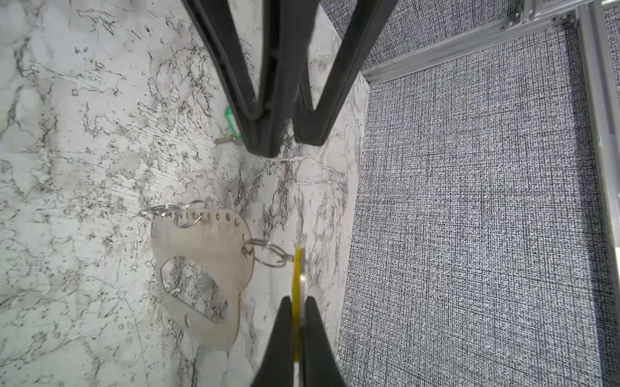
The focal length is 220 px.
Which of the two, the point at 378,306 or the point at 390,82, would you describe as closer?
the point at 378,306

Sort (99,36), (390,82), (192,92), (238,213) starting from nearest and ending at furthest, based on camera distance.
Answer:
(99,36) < (192,92) < (238,213) < (390,82)

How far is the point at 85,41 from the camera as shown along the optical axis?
8.41 inches

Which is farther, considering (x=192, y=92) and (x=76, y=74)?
(x=192, y=92)

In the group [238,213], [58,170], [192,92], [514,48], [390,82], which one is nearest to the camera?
[58,170]

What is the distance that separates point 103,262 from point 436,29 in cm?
84.8

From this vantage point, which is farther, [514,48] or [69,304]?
[514,48]

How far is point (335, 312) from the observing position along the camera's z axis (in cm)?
54.9

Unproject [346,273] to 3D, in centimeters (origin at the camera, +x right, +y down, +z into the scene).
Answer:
(12.4, 22.6, 59.5)

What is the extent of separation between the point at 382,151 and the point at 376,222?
0.215 meters

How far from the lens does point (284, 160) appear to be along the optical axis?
42.2 cm

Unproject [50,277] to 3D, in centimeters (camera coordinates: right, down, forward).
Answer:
(-22.4, 7.7, 19.3)

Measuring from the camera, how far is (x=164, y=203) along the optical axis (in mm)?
264

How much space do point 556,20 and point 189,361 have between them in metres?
0.961

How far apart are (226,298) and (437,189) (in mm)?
549

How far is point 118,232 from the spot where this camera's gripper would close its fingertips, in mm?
235

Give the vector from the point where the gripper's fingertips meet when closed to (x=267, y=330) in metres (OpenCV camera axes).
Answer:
(-0.058, 0.188, 0.286)

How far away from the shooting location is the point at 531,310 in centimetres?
40.8

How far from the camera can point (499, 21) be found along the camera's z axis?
0.557 metres

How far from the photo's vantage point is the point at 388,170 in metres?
0.661

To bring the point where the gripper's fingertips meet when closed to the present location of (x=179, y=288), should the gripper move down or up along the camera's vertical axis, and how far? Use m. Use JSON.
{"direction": "down", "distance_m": 0.071}

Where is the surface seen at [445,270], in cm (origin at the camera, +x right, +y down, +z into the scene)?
(34.1, 18.6, 50.9)

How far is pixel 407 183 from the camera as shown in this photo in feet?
2.028

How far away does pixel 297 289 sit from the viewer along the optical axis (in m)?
0.086

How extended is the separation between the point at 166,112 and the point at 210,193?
110mm

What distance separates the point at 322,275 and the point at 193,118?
1.337ft

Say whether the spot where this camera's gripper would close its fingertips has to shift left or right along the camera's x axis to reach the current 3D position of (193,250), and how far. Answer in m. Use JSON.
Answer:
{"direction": "left", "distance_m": 0.141}
